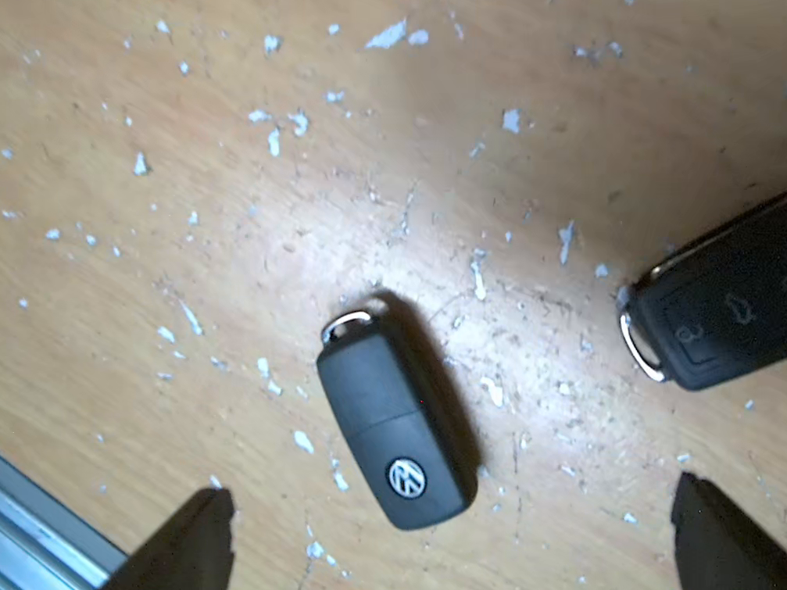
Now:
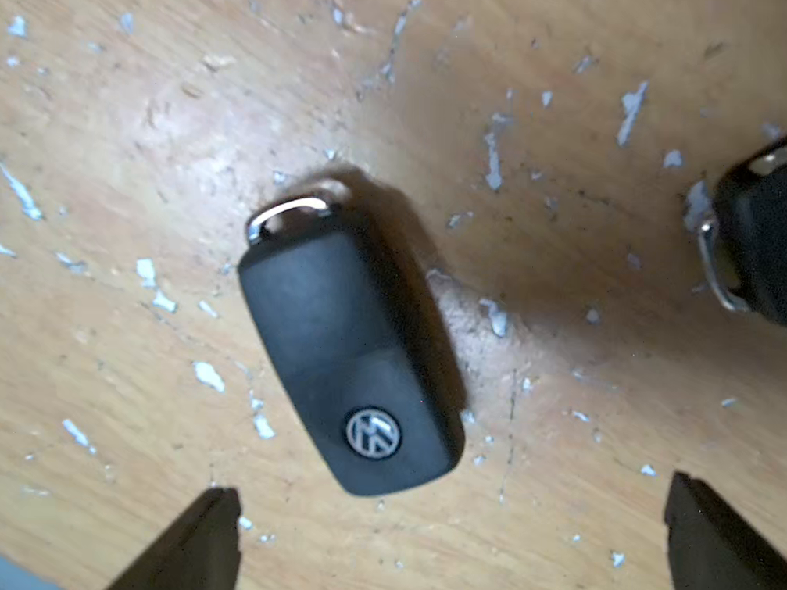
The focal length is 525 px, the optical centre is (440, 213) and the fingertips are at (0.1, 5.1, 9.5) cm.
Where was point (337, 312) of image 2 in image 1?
[378, 389]
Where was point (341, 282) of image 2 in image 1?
[380, 367]
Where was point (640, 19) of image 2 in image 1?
[561, 181]
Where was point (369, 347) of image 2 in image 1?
[401, 412]
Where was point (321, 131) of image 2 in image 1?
[367, 268]
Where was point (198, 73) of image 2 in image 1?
[292, 236]
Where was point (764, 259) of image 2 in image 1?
[665, 341]
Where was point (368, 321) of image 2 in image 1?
[399, 394]
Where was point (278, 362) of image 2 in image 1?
[343, 427]
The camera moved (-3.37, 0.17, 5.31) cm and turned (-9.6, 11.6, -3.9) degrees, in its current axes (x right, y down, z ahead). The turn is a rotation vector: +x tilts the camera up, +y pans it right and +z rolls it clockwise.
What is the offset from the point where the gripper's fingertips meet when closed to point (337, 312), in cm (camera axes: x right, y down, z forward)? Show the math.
Same point in image 1: (378, 389)
Lens distortion: small
With the camera's turn undone = (378, 389) rotated by (9.6, -11.6, 3.9) degrees = (262, 293)
Shift in x = 262 - 337 = -75 px
Pixels from centre = 262 - 440 = -178 px
Depth = (focal length · move right - pixels from centre · move ahead) / shift = (525 · (-3.37) - (-178) · 5.31) / (-75) = (-1769.25 - (-945.18)) / (-75) = -824.07 / (-75) = 11.0 cm
Right of the camera ≈ -2.2 cm
Down from the camera ≈ 1.9 cm
Offset = (right, down, depth) - fingertips = (-2.2, 1.9, 11.0) - (0.1, 5.1, 9.5) = (-2.3, -3.2, 1.5) cm
Between the fingers? no
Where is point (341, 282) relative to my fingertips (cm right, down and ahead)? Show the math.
Same point in image 1: (380, 367)
Lens distortion: small
With the camera's turn undone = (380, 367) rotated by (9.6, -11.6, 3.9) degrees = (264, 272)
Shift in x = 264 - 341 = -77 px
Pixels from centre = 264 - 440 = -176 px
Depth = (focal length · move right - pixels from centre · move ahead) / shift = (525 · (-3.37) - (-176) · 5.31) / (-77) = (-1769.25 - (-934.56)) / (-77) = -834.69 / (-77) = 10.8 cm
Right of the camera = (x - centre x) · depth / focal length = (341 - 440) · 10.8 / 525 = -2.0 cm
Down from the camera = (y - centre y) · depth / focal length = (282 - 213) · 10.8 / 525 = 1.4 cm
Offset = (right, down, depth) - fingertips = (-2.0, 1.4, 10.8) - (0.1, 5.1, 9.5) = (-2.1, -3.7, 1.3) cm
Between the fingers? no
